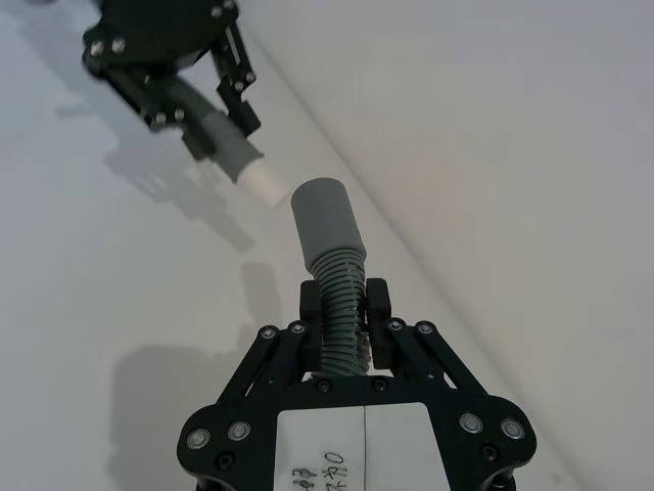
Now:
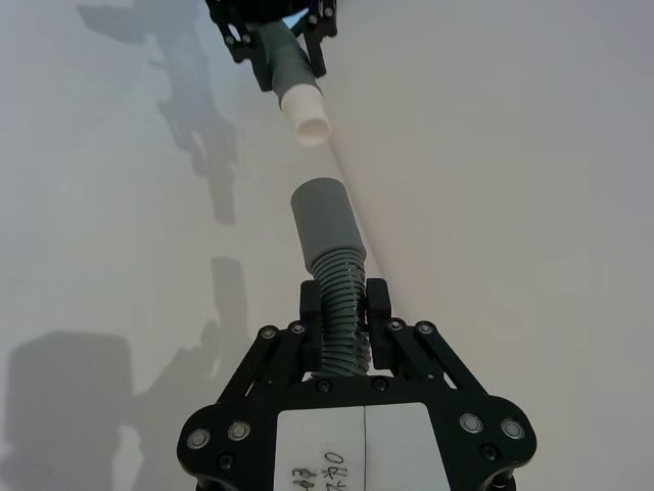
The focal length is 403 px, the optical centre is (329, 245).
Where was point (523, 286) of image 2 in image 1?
[520, 184]
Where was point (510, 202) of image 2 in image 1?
[484, 98]
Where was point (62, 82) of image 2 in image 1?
out of view
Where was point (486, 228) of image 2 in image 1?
[467, 135]
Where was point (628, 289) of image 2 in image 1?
[632, 153]
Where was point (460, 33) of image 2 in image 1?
out of view
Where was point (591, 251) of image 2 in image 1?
[582, 124]
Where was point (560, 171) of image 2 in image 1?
[528, 47]
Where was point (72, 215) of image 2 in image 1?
[8, 251]
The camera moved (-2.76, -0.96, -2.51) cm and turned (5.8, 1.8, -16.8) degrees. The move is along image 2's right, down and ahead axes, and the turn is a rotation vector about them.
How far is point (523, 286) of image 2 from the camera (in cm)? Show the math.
Same point in image 1: (520, 184)
Lens distortion: small
With the camera's turn undone = (520, 184) rotated by (-5.8, -1.8, 16.8) degrees = (508, 280)
Disparity in x = 508 - 523 = -15 px
Pixels from centre = 508 - 329 = 179 px
Depth = (focal length × move right - pixels from centre × move ahead) / disparity = (403 × (-2.76) - 179 × (-2.51)) / (-15) = (-1112.28 - (-449.29)) / (-15) = -662.99 / (-15) = 44.2 cm
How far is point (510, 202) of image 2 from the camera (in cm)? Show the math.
Same point in image 1: (484, 98)
Lens distortion: small
With the camera's turn undone = (484, 98) rotated by (-5.8, -1.8, 16.8) degrees = (495, 190)
Disparity in x = 495 - 510 = -15 px
Pixels from centre = 495 - 329 = 166 px
Depth = (focal length × move right - pixels from centre × move ahead) / disparity = (403 × (-2.76) - 166 × (-2.51)) / (-15) = (-1112.28 - (-416.66)) / (-15) = -695.62 / (-15) = 46.4 cm
